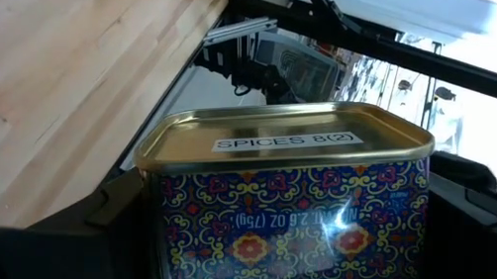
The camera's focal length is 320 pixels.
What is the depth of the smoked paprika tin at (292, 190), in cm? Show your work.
Actual size ≈ 6.1 cm
Endpoints: (149, 190), (427, 190)
Size in pixels = 427 - 149 = 278 px
Distance = focal length * actual size / size in pixels = 320 * 6.1 / 278 = 7.0 cm
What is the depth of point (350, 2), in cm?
426.9
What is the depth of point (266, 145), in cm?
7.2
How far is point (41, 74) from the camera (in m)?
0.293
